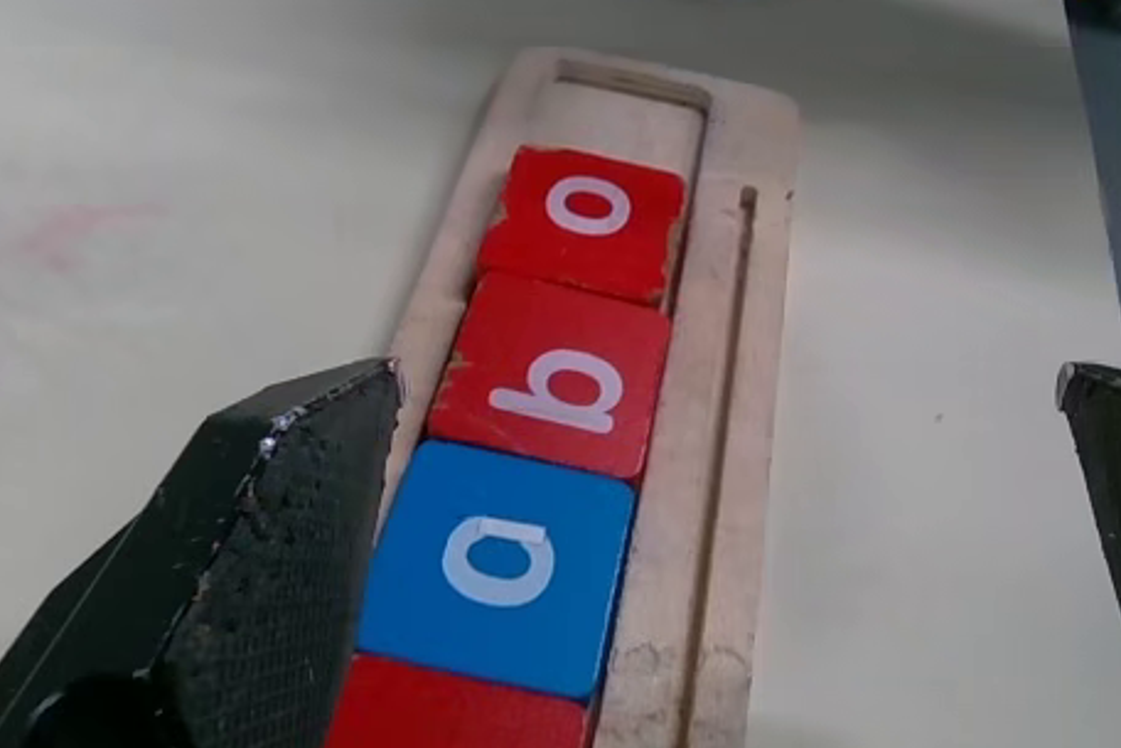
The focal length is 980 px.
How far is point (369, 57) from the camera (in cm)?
20.0
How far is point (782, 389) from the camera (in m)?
0.162
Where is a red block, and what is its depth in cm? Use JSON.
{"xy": [586, 222], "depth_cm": 15.6}
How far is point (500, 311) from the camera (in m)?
0.142
